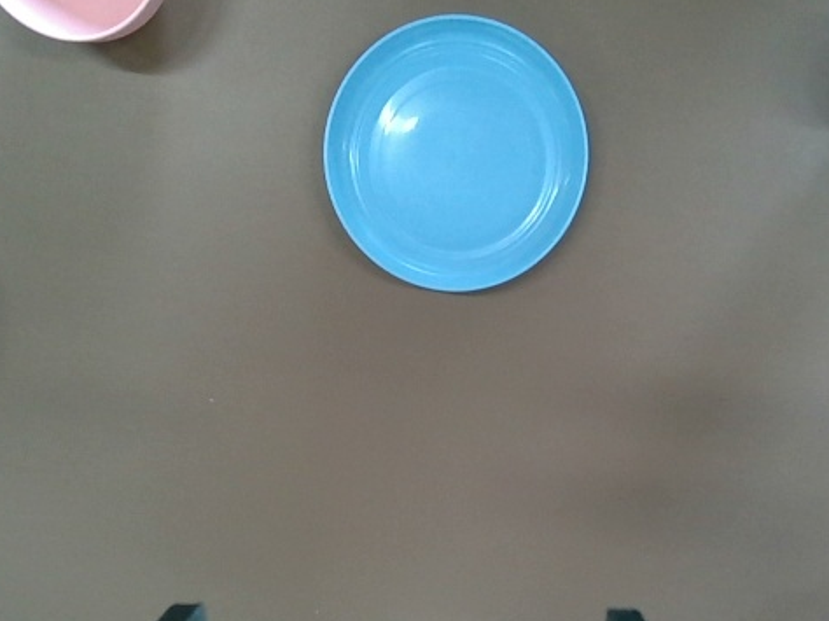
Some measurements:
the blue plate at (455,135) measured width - 20 cm
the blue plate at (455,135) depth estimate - 52 cm
